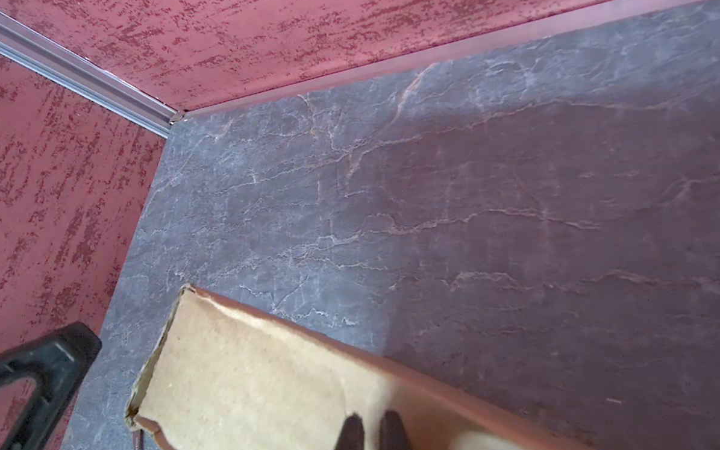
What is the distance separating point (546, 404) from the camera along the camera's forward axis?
0.715ft

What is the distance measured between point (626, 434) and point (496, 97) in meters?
0.204

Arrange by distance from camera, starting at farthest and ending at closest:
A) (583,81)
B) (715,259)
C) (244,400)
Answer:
(583,81) > (715,259) > (244,400)

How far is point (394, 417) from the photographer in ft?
0.299

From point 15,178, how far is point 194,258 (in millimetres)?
278

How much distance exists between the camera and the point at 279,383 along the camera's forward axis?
123 mm

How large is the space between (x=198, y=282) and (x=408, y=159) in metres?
0.271

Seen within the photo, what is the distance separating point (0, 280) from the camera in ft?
1.709

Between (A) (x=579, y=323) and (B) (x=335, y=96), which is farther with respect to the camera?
(B) (x=335, y=96)

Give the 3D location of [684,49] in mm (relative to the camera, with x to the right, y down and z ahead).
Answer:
(184, -93, 224)

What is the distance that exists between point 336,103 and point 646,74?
25.2cm

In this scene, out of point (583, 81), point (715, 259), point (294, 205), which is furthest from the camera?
point (294, 205)

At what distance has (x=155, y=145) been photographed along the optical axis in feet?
2.180

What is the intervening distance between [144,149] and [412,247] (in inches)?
21.23

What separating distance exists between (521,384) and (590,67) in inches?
7.36

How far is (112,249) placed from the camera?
24.48 inches

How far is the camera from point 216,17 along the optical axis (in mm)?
398

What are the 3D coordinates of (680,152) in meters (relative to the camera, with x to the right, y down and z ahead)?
(0.171, -0.036, 0.212)

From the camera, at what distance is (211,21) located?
15.99 inches

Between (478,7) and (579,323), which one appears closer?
(579,323)

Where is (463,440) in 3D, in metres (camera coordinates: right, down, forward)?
(0.022, 0.043, 0.088)

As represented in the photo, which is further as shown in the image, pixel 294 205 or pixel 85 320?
pixel 85 320

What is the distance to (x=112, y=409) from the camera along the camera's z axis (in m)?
0.474
